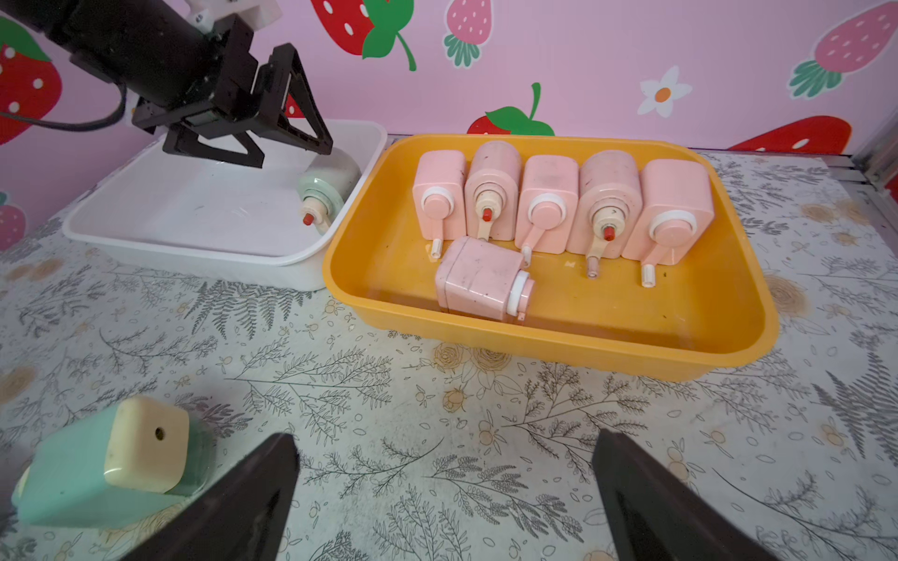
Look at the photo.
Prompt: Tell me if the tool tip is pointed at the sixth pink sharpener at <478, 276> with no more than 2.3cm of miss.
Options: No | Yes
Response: No

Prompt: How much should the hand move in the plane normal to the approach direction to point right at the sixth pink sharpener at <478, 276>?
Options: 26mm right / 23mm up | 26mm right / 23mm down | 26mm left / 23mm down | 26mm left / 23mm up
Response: 26mm right / 23mm down

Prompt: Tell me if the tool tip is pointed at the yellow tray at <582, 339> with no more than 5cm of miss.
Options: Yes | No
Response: No

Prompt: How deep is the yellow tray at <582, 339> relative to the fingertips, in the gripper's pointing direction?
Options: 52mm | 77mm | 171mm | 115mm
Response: 115mm

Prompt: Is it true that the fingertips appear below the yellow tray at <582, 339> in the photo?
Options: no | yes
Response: yes

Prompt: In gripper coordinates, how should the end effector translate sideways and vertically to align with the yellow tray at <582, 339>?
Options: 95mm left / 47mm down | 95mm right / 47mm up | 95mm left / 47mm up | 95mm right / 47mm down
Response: 95mm right / 47mm down

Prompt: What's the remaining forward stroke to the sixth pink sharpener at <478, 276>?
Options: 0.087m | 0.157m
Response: 0.157m

